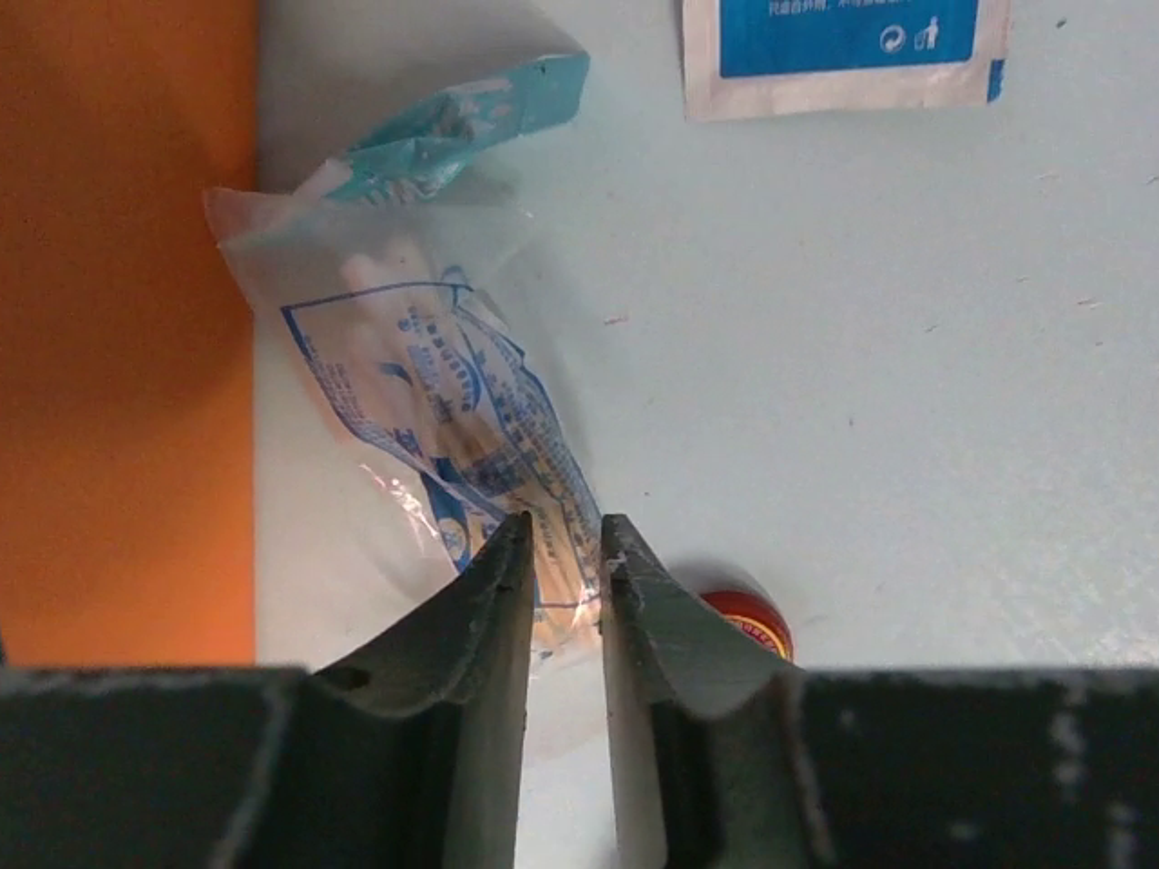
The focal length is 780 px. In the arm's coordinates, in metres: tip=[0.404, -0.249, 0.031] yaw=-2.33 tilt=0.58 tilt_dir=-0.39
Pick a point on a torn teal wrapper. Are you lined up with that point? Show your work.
Torn teal wrapper: pixel (415, 154)
Where the gripper would land: (573, 518)
Gap right in the picture ≈ -0.026 m
Gap up in the picture ≈ 0.069 m
Picture right, in the arm's axes = (cos(yaw), sin(yaw)) = (cos(-2.33), sin(-2.33)) = (-0.688, -0.725)
Picture up, in the arm's axes = (-sin(yaw), cos(yaw)) = (0.725, -0.688)
Move = gap right × picture right + gap up × picture up = -0.026 × (-0.688, -0.725) + 0.069 × (0.725, -0.688) = (0.068, -0.029) m
Goal = tip + move = (0.404, -0.249) + (0.068, -0.029) = (0.472, -0.278) m
Length of the move = √(0.068² + (-0.029)²) = 0.074 m
Lined up (within 0.02 m)? 0.074 ≥ 0.02, so no
